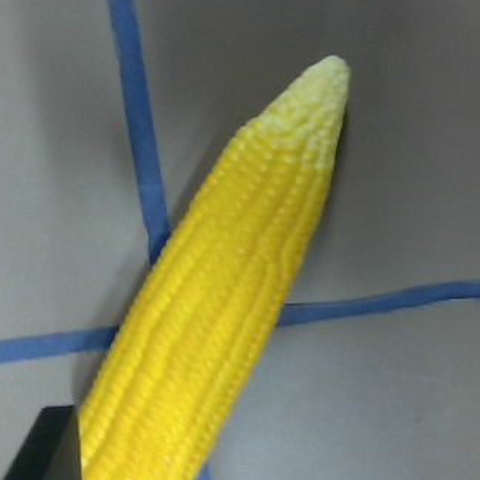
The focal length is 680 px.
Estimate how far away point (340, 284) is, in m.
0.283
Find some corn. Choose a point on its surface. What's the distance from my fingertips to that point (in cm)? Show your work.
Where the fingertips would meet: at (282, 416), depth: about 16.0 cm
Corn: at (209, 317), depth: about 24.6 cm
Ahead = object depth - fingertip depth = 24.6 - 16.0 = 8.6 cm
Right of the fingertips: about -2.0 cm
Down from the fingertips: about -0.5 cm
Total distance = sqrt(ahead^2 + right^2 + down^2) = sqrt(8.6^2 + (-2.0)^2 + (-0.5)^2) = 8.8 cm
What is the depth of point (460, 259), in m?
0.283
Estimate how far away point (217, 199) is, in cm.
24.7
